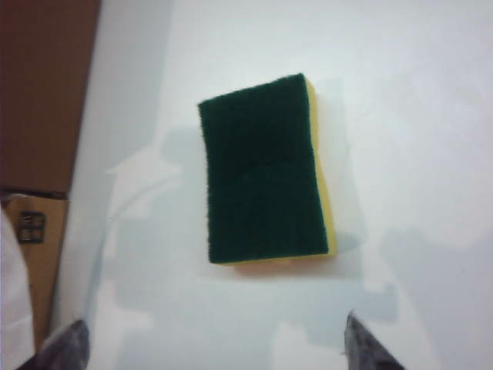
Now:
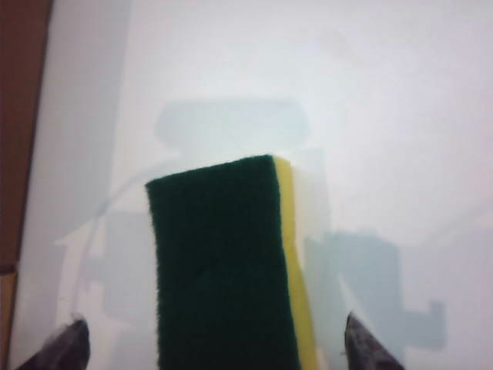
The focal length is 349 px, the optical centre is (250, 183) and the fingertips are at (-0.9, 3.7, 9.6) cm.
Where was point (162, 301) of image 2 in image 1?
[211, 193]
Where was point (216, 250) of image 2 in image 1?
[256, 152]
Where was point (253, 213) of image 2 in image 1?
[287, 119]
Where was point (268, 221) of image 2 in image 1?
[300, 124]
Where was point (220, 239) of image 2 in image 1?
[260, 142]
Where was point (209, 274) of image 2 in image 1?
[250, 170]
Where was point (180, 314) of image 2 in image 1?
[226, 203]
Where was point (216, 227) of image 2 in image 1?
[257, 133]
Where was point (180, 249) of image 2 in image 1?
[226, 153]
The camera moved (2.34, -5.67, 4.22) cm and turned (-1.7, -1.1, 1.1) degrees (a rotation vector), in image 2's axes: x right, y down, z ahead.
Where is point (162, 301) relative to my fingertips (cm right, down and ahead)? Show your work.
Match in image 1: (211, 193)
Lens distortion: small
Corrected for the turn = (211, 193) rotated by (1.7, 1.1, -1.1) degrees = (218, 183)
Disparity in y = 183 - 301 = -118 px
Pixels from centre = 183 - 183 = 0 px
Depth = (focal length * move down - pixels from centre * move ahead) / disparity = (349 * (-5.67) - 0 * 4.22) / (-118) = (-1978.83 - 0) / (-118) = -1978.83 / (-118) = 16.8 cm
Right of the camera = (x - centre x) * depth / focal length = (162 - 250) * 16.8 / 349 = -4.2 cm
Down from the camera = (y - centre y) * depth / focal length = (301 - 183) * 16.8 / 349 = 5.7 cm
From the fingertips = (right, down, depth) - fingertips = (-4.2, 5.7, 16.8) - (-0.9, 3.7, 9.6) = (-3.3, 2.0, 7.2) cm
Would the fingertips close on that exact spot? no
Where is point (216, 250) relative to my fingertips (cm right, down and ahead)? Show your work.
Match in image 1: (256, 152)
Lens distortion: small
Corrected for the turn = (256, 152) rotated by (1.7, 1.1, -1.1) degrees = (262, 141)
Disparity in y = 141 - 250 = -109 px
Pixels from centre = 141 - 183 = -42 px
Depth = (focal length * move down - pixels from centre * move ahead) / disparity = (349 * (-5.67) - (-42) * 4.22) / (-109) = (-1978.83 - (-177.24)) / (-109) = -1801.59 / (-109) = 16.5 cm
Right of the camera = (x - centre x) * depth / focal length = (216 - 250) * 16.5 / 349 = -1.6 cm
Down from the camera = (y - centre y) * depth / focal length = (250 - 183) * 16.5 / 349 = 3.2 cm
From the fingertips = (right, down, depth) - fingertips = (-1.6, 3.2, 16.5) - (-0.9, 3.7, 9.6) = (-0.7, -0.5, 6.9) cm
Would the fingertips close on that exact spot? no
